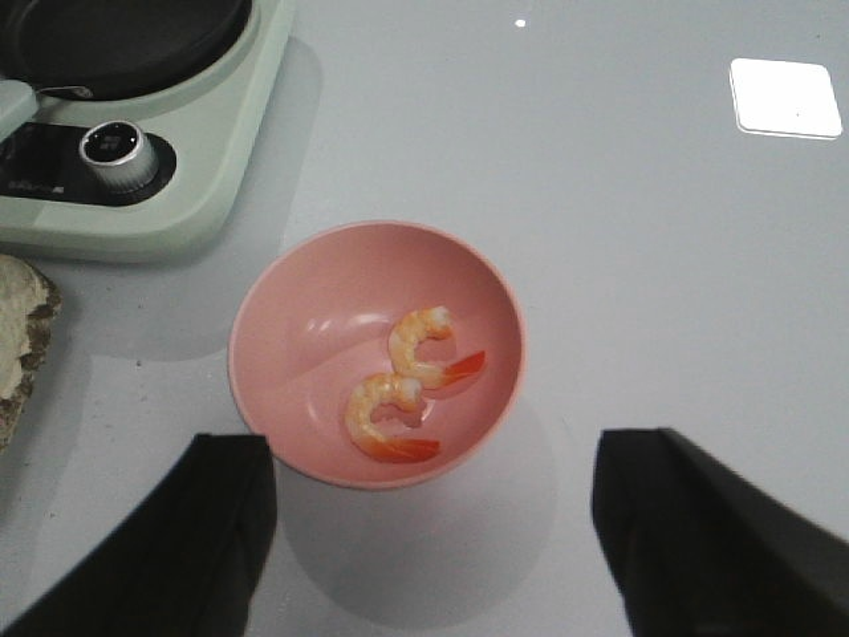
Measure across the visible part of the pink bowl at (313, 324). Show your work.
Actual size: about 13.2 cm
Edge pixels: (230, 355), (523, 355)
Size in pixels = 523 - 230 = 293 px
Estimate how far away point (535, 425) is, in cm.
33.8
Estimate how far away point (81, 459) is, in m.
0.331
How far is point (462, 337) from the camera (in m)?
0.339
